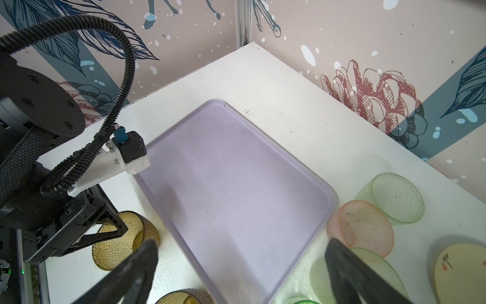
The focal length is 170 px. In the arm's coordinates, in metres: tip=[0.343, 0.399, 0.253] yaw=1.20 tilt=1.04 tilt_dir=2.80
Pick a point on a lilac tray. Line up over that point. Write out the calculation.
Lilac tray: at (243, 207)
Spot straight below the gripper: (246, 259)
Offset right in the picture ≈ -0.004 m
Offset up in the picture ≈ 0.082 m
Picture right, in the arm's axes = (cos(yaw), sin(yaw)) = (cos(1.20), sin(1.20)) = (0.362, 0.932)
Picture up, in the arm's axes = (-sin(yaw), cos(yaw)) = (-0.932, 0.362)
Move = offset right * picture right + offset up * picture up = -0.004 * (0.362, 0.932) + 0.082 * (-0.932, 0.362) = (-0.078, 0.026) m
Goal = tip + move = (0.343, 0.399) + (-0.078, 0.026) = (0.265, 0.425) m
Distance to move = sqrt((-0.078)^2 + 0.026^2) = 0.082 m
Lined up to begin with (within 0.02 m)? 0.082 >= 0.02, so no
